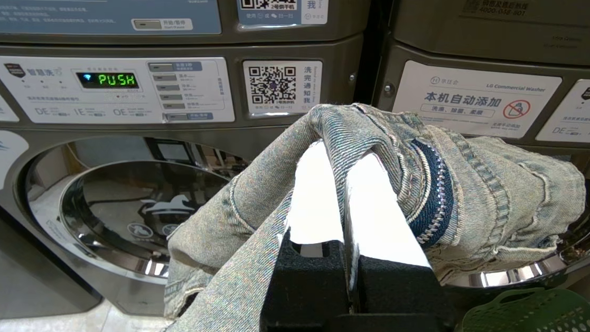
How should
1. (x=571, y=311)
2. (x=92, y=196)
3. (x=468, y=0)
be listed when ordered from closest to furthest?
1. (x=468, y=0)
2. (x=92, y=196)
3. (x=571, y=311)

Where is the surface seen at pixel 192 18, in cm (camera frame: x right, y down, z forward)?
(-11.0, -15.9, 37.4)

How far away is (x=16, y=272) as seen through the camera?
90.6cm

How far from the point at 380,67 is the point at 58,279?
1.04m

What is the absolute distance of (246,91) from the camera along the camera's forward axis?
0.46 meters

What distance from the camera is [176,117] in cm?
48.1

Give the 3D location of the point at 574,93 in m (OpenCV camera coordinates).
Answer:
(0.353, -0.092, 0.419)

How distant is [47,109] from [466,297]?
0.99m

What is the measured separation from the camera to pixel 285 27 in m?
0.39

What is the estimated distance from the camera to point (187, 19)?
37.5 cm

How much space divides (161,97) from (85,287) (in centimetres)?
91.2

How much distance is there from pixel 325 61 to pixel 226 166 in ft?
0.83

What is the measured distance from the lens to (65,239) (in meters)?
0.73

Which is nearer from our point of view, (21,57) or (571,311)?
(21,57)

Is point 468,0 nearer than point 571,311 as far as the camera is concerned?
Yes

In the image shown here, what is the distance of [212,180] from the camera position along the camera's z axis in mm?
621

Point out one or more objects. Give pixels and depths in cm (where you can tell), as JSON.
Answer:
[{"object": "faded denim garment", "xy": [476, 183]}, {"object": "laundry basket", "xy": [539, 325], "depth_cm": 105.0}]

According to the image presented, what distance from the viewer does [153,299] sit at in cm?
101.9
